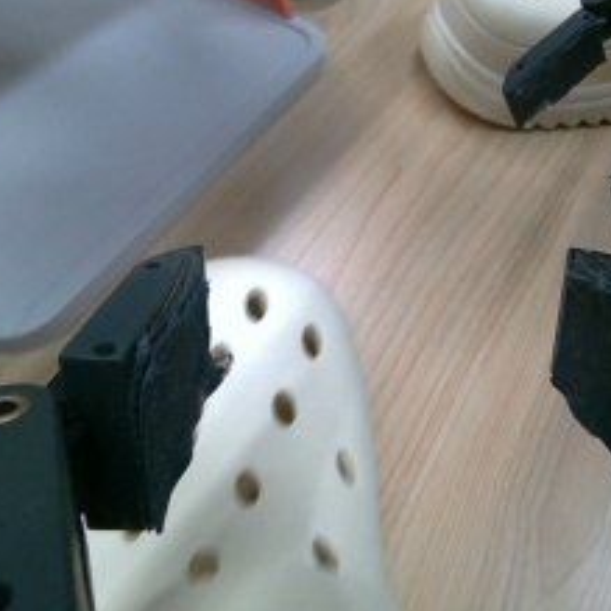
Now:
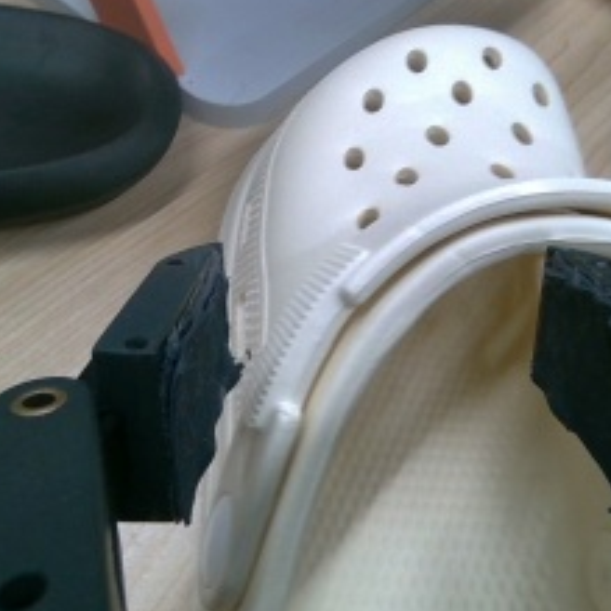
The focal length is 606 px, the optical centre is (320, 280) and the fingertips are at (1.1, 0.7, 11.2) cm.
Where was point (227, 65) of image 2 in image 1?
[9, 284]
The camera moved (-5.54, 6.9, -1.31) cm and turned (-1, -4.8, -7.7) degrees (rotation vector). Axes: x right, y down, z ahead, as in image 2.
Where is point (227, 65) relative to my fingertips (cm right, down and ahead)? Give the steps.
In image 1: (9, 284)
Lens distortion: small
With the camera's turn undone = (9, 284) rotated by (1, 4.8, 7.7) degrees = (73, 237)
Parallax in y = 237 - 65 = 172 px
Pixels from centre = 237 - 280 = -43 px
Depth = (focal length · move down - pixels from centre · move ahead) / parallax = (606 · 6.9 - (-43) · (-1.31)) / 172 = (4181.4 - 56.33) / 172 = 4125.07 / 172 = 24.0 cm
Right of the camera = (x - centre x) · depth / focal length = (227 - 320) · 24.0 / 606 = -3.7 cm
Down from the camera = (y - centre y) · depth / focal length = (65 - 280) · 24.0 / 606 = -8.5 cm
Offset = (right, down, depth) - fingertips = (-3.7, -8.5, 24.0) - (1.1, 0.7, 11.2) = (-4.8, -9.2, 12.8) cm
Between the fingers? no
